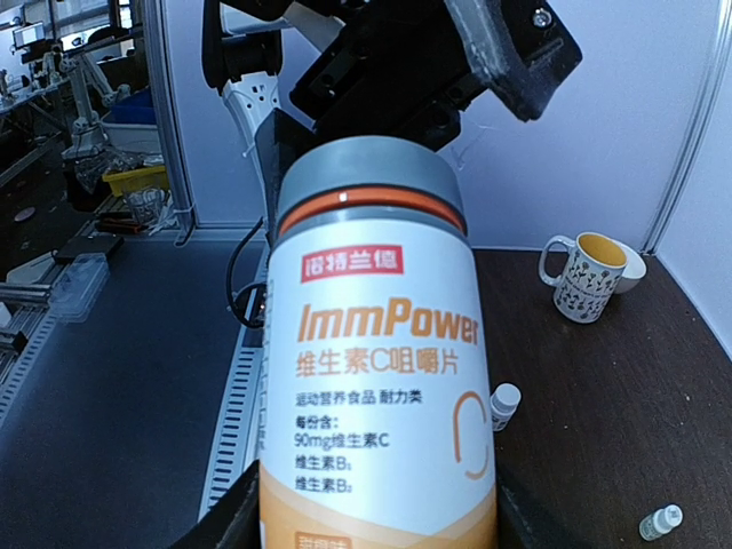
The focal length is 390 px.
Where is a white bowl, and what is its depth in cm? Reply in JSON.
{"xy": [636, 269], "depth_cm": 56.4}
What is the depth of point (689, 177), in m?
0.625
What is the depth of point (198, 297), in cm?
55.5
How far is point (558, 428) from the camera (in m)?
0.411
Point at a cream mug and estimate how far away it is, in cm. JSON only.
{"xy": [586, 285], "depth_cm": 50.6}
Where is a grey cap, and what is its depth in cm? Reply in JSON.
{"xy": [349, 162], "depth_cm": 8.2}
